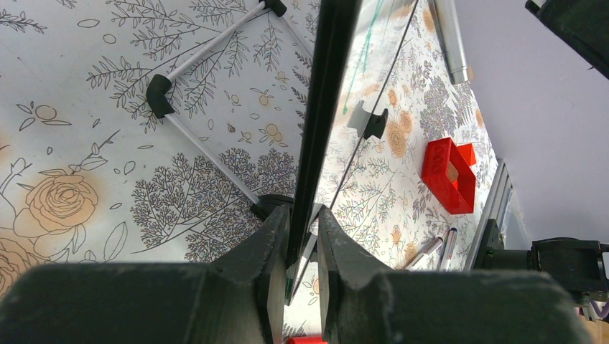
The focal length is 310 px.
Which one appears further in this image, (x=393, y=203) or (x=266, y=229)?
(x=393, y=203)

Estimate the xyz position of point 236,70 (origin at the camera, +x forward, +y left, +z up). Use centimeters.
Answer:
(23.1, 5.2, 7.9)

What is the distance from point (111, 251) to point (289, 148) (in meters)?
0.14

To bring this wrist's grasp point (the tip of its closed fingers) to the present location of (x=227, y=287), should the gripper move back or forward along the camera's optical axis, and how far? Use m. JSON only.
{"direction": "back", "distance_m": 0.108}

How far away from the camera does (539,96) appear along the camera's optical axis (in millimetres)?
612

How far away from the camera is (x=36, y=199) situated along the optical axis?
140 mm

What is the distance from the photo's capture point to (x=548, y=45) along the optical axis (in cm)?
56.3

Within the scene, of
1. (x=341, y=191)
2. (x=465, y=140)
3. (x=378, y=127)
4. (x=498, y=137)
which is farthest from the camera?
(x=498, y=137)

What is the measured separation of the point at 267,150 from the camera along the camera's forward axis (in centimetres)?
23.9

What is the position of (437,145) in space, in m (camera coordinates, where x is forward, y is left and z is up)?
(0.423, -0.180, 0.041)

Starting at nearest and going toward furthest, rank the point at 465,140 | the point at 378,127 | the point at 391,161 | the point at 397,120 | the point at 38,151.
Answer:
the point at 38,151
the point at 378,127
the point at 391,161
the point at 397,120
the point at 465,140

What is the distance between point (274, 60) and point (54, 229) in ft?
0.63

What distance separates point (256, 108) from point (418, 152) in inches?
10.31

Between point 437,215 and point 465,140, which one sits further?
point 465,140

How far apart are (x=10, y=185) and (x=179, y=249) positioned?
0.272 feet

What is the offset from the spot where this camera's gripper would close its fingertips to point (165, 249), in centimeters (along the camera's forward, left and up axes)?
(2.6, 7.8, -2.4)

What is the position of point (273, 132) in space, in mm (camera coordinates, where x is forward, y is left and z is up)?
(246, 25, 34)

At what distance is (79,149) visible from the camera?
0.15 meters

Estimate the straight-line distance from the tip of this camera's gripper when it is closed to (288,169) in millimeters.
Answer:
105

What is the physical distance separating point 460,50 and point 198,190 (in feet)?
1.77

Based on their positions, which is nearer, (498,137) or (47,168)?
(47,168)

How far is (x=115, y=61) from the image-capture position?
17.3 cm

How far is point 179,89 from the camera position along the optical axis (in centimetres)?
19.8

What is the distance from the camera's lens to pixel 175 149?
0.19 metres

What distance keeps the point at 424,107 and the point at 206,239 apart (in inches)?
15.13

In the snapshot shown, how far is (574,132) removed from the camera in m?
0.62

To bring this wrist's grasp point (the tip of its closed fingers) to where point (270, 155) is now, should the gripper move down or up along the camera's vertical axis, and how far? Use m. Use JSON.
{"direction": "up", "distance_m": 0.034}
